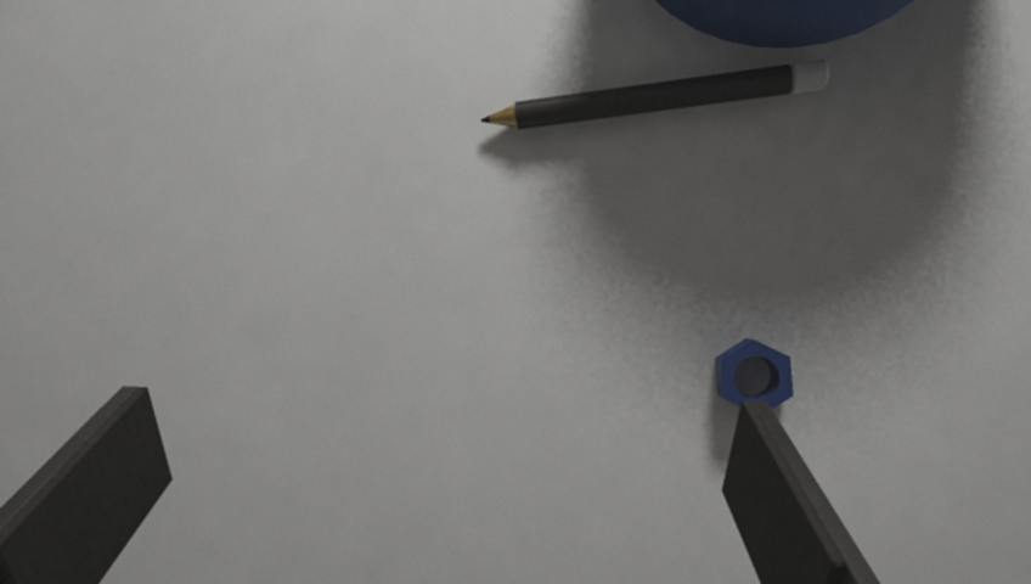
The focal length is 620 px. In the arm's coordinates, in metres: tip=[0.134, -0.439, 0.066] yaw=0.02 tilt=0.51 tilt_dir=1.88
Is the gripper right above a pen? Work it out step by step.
Pen: pixel (665, 95)
Going straight down, the gripper lands at: (516, 387)
Error right in the picture ≈ 0.045 m
Error up in the picture ≈ 0.090 m
Picture right, in the arm's axes = (cos(yaw), sin(yaw)) = (cos(0.02), sin(0.02)) = (1.000, 0.020)
Picture up, in the arm's axes = (-sin(yaw), cos(yaw)) = (-0.020, 1.000)
Move = error right × picture right + error up × picture up = 0.045 × (1.000, 0.020) + 0.090 × (-0.020, 1.000) = (0.043, 0.091) m
New position = tip + move = (0.134, -0.439) + (0.043, 0.091) = (0.177, -0.348) m
Distance to move = √(0.043² + 0.091²) = 0.101 m
Lined up (within 0.02 m)? 0.101 ≥ 0.02, so no
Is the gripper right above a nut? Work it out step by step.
Nut: pixel (776, 368)
Going straight down, the gripper lands at: (516, 387)
Error right in the picture ≈ 0.076 m
Error up in the picture ≈ 0.009 m
Picture right, in the arm's axes = (cos(yaw), sin(yaw)) = (cos(0.02), sin(0.02)) = (1.000, 0.020)
Picture up, in the arm's axes = (-sin(yaw), cos(yaw)) = (-0.020, 1.000)
Move = error right × picture right + error up × picture up = 0.076 × (1.000, 0.020) + 0.009 × (-0.020, 1.000) = (0.076, 0.011) m
New position = tip + move = (0.134, -0.439) + (0.076, 0.011) = (0.210, -0.428) m
Distance to move = √(0.076² + 0.011²) = 0.077 m
Lined up (within 0.02 m)? 0.077 ≥ 0.02, so no
